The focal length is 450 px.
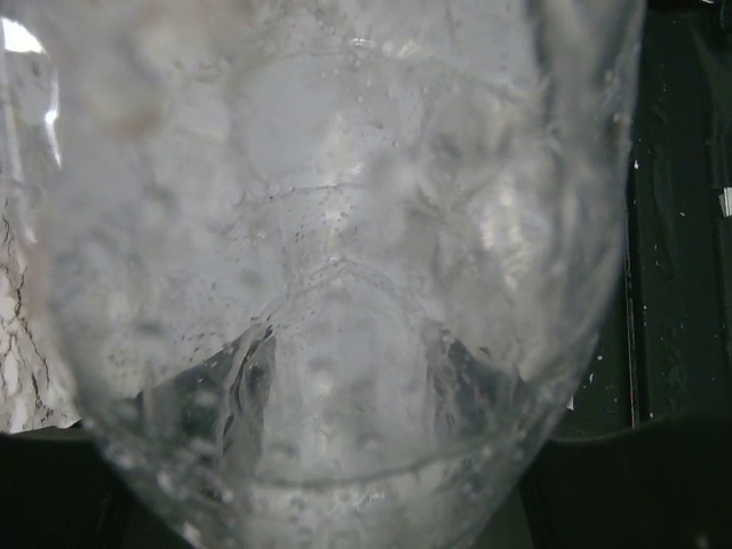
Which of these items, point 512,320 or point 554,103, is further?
point 554,103

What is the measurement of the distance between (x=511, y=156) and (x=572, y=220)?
0.169ft

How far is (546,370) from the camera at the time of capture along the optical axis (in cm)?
24.2

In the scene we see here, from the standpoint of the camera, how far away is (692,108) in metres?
0.256

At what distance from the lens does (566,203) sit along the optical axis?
26.1 cm

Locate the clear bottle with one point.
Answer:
(332,275)

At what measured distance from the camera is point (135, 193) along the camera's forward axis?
254 mm

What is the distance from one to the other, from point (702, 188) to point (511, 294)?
125mm

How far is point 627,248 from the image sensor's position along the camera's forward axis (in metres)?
0.251

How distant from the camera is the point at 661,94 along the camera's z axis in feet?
0.849

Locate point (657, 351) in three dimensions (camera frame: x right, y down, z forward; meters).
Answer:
(0.155, 0.039, 0.239)

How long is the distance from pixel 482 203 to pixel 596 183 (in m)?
0.072

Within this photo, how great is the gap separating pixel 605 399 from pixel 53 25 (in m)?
0.386

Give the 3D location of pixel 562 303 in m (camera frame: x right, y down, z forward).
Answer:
(0.108, 0.013, 0.249)

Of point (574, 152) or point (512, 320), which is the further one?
point (574, 152)

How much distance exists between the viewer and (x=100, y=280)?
252mm

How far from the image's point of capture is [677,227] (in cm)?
24.7

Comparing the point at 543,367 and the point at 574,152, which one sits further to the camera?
the point at 574,152
